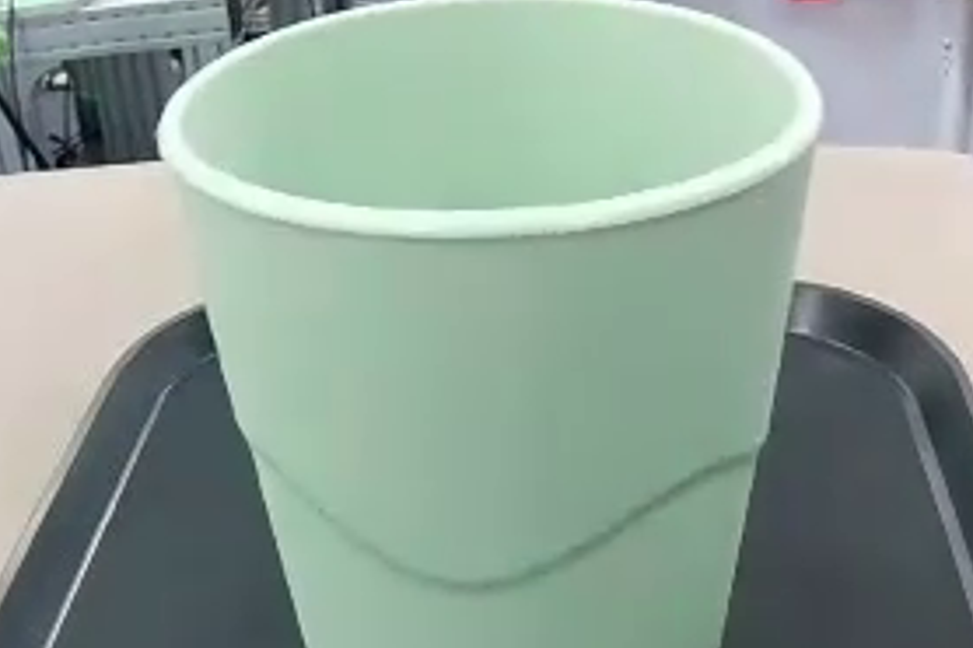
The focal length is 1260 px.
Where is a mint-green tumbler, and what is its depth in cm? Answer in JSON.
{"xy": [495, 225], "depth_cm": 12.8}
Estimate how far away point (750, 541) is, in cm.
32.6
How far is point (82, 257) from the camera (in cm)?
49.5
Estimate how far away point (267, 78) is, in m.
0.181
